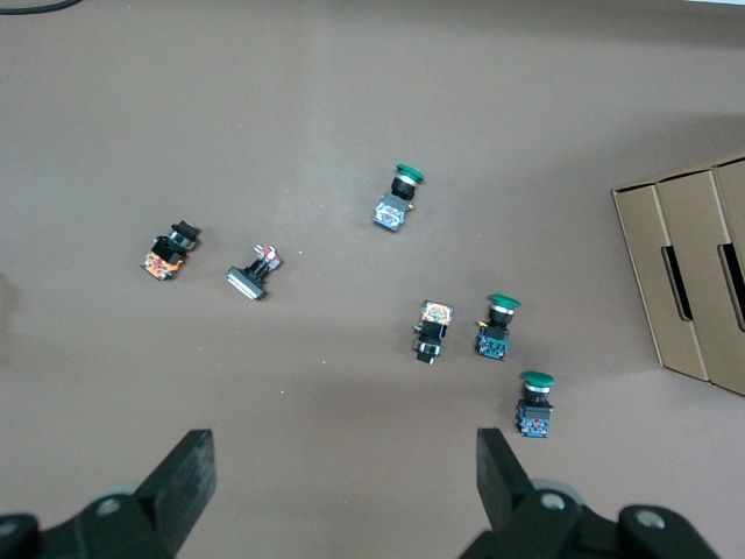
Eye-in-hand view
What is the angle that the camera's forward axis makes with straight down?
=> 3 degrees.
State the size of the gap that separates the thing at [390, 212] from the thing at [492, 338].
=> 14.3 cm.
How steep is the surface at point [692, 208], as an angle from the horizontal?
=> 89 degrees.
